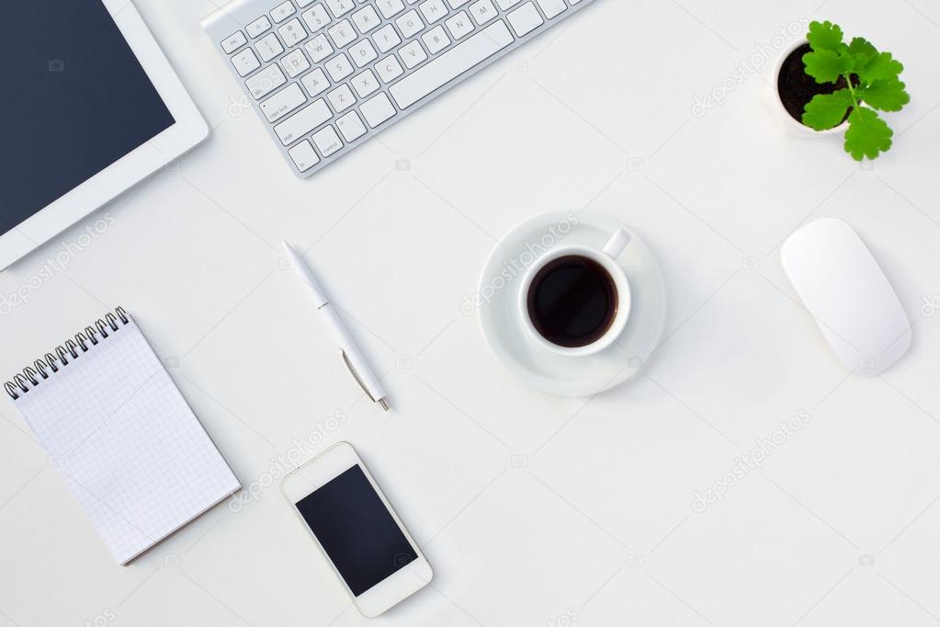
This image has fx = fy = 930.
### How long is the spiral notepad in reality in metres? Roughly is fine.
0.15 meters

### Would the computer mouse make it through a 0.03 meters-wide passage? Reply YES or NO.
NO

### Edge to edge, how wide is the white saucer in metres? Roughly is fine.
0.13 meters

### In the real world, how long is the smartphone in metres? Roughly is fine.
0.12 meters

### How broad is the spiral notepad in metres? Roughly is fine.
0.10 meters

### Would the white coffee cup make it through a 0.1 meters-wide passage? Reply YES or NO.
YES

